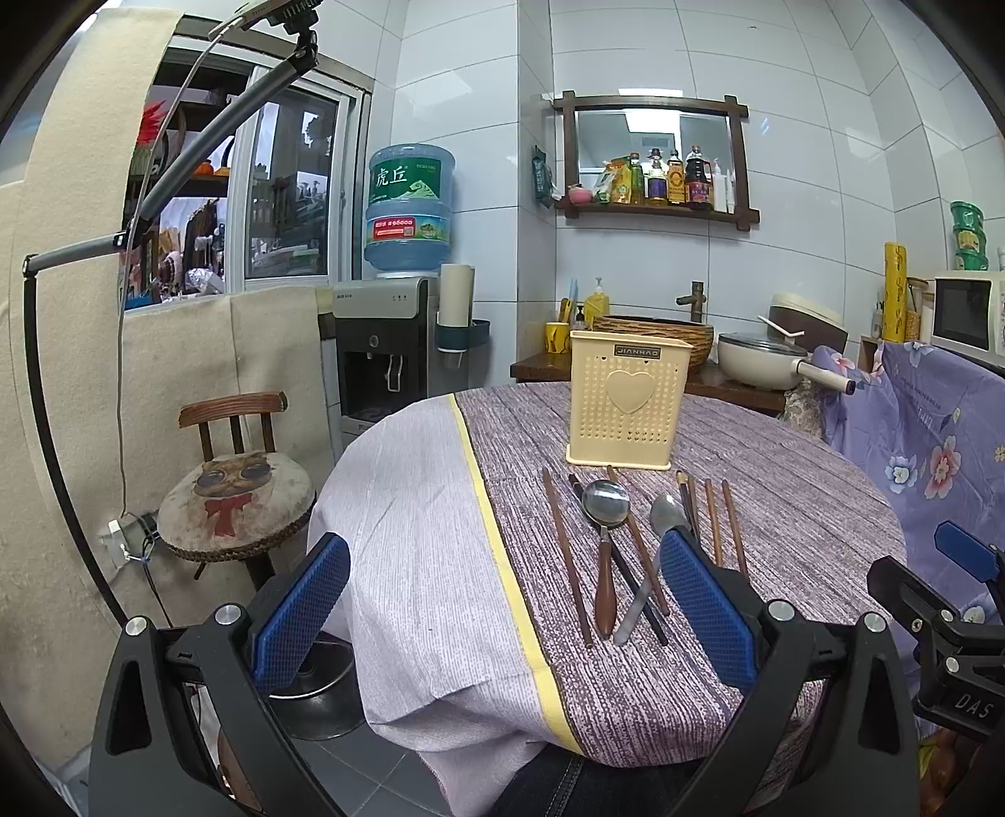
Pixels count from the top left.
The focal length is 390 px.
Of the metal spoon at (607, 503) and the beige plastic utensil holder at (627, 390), the metal spoon is less tall.
